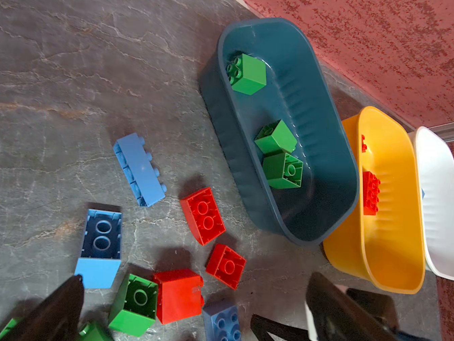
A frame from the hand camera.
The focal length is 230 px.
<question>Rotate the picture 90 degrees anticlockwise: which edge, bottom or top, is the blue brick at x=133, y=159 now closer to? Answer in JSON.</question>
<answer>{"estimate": "bottom"}</answer>
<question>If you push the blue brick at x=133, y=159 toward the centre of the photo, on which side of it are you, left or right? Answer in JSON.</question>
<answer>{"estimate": "left"}</answer>
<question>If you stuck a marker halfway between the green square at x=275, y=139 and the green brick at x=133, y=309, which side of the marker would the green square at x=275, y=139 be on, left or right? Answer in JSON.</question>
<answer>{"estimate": "right"}</answer>
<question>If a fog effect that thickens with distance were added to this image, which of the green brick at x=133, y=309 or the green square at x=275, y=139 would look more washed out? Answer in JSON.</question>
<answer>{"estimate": "the green square"}</answer>
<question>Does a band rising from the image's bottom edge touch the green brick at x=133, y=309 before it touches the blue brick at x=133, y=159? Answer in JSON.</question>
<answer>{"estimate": "yes"}</answer>
